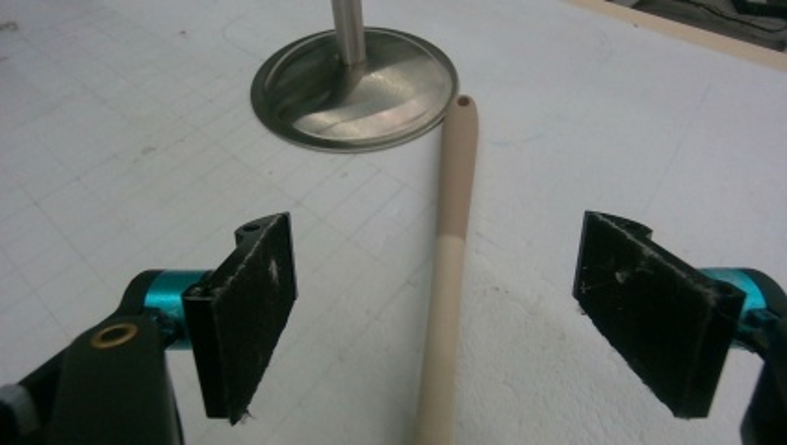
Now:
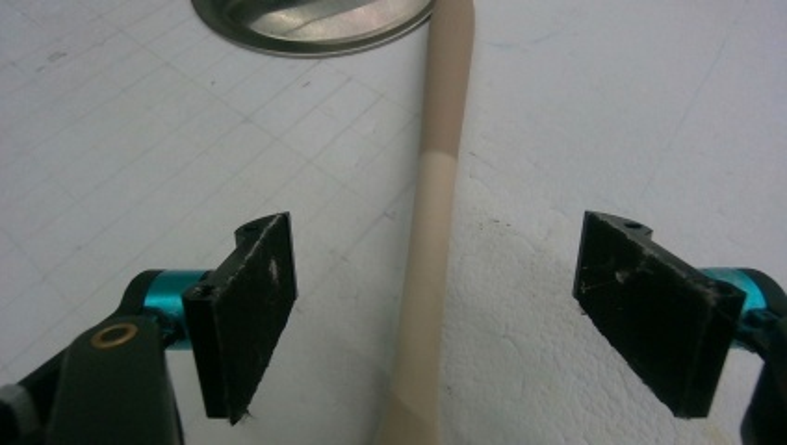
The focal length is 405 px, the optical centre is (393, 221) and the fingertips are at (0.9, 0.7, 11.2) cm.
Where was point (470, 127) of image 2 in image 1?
[476, 211]
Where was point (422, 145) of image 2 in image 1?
[438, 225]
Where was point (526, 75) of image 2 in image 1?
[520, 168]
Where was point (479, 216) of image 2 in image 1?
[483, 284]
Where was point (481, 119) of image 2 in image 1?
[484, 205]
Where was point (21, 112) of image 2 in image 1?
[122, 195]
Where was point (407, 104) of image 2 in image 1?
[425, 192]
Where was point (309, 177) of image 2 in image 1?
[347, 251]
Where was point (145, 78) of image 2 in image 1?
[217, 169]
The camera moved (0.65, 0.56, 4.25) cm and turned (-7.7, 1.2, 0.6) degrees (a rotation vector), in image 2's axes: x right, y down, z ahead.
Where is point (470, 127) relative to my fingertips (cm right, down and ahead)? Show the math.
Same point in image 1: (476, 211)
Lens distortion: small
Without the rotation = (476, 211) rotated by (7.7, -1.2, -0.6) degrees = (468, 155)
Disparity in y = 155 - 127 = 28 px
Pixels from centre = 155 - 221 = -66 px
Depth = (focal length · move down - pixels from centre · move ahead) / disparity = (405 · 0.56 - (-66) · 4.25) / 28 = (226.8 - (-280.5)) / 28 = 507.3 / 28 = 18.1 cm
Right of the camera = (x - centre x) · depth / focal length = (470 - 393) · 18.1 / 405 = 3.4 cm
Down from the camera = (y - centre y) · depth / focal length = (127 - 221) · 18.1 / 405 = -4.2 cm
Offset = (right, down, depth) - fingertips = (3.4, -4.2, 18.1) - (0.9, 0.7, 11.2) = (2.5, -4.9, 6.9) cm
Between the fingers? no
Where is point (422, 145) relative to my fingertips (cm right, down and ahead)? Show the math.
Same point in image 1: (438, 225)
Lens distortion: small
Without the rotation = (438, 225) rotated by (7.7, -1.2, -0.6) degrees = (429, 170)
Disparity in y = 170 - 145 = 25 px
Pixels from centre = 170 - 221 = -51 px
Depth = (focal length · move down - pixels from centre · move ahead) / disparity = (405 · 0.56 - (-51) · 4.25) / 25 = (226.8 - (-216.75)) / 25 = 443.55 / 25 = 17.7 cm
Right of the camera = (x - centre x) · depth / focal length = (422 - 393) · 17.7 / 405 = 1.3 cm
Down from the camera = (y - centre y) · depth / focal length = (145 - 221) · 17.7 / 405 = -3.3 cm
Offset = (right, down, depth) - fingertips = (1.3, -3.3, 17.7) - (0.9, 0.7, 11.2) = (0.4, -4.0, 6.5) cm
Between the fingers? no
